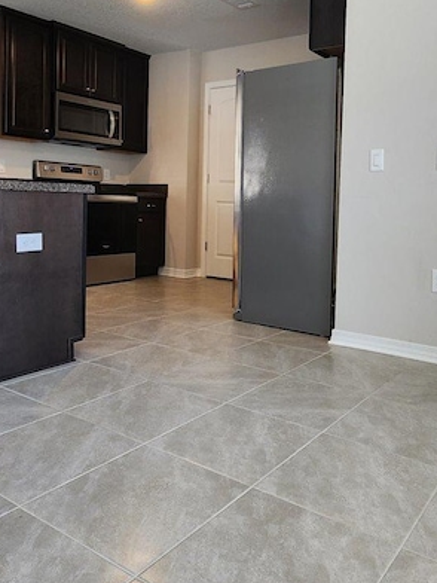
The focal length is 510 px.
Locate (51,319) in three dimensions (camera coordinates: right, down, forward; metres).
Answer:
(-0.77, 0.10, 2.51)

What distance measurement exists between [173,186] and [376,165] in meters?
3.17

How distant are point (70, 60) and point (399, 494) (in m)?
4.62

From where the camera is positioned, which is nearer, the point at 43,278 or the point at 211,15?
the point at 43,278

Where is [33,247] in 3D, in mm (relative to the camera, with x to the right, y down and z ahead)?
(-813, -218, 2364)

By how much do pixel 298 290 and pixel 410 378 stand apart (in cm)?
100

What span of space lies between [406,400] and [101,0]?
147 inches

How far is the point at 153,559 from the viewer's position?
123 centimetres

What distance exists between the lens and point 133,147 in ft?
18.0

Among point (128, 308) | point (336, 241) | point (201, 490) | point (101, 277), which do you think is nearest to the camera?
point (201, 490)

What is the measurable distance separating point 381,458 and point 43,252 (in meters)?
1.68

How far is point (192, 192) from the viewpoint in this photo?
5464 mm

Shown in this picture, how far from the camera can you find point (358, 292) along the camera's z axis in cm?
282

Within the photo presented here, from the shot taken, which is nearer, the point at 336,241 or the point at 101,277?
the point at 336,241

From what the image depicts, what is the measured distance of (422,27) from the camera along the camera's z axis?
2.39 metres

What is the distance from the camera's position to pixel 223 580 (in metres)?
1.15

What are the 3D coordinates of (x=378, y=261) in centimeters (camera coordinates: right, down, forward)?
(88, -18, 272)

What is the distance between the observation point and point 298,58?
468cm

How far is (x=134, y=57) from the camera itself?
5293 millimetres

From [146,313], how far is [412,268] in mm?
1966

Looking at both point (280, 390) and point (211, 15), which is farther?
point (211, 15)

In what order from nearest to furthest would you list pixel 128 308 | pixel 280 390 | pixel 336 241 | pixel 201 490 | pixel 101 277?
pixel 201 490
pixel 280 390
pixel 336 241
pixel 128 308
pixel 101 277

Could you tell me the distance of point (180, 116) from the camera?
531 centimetres
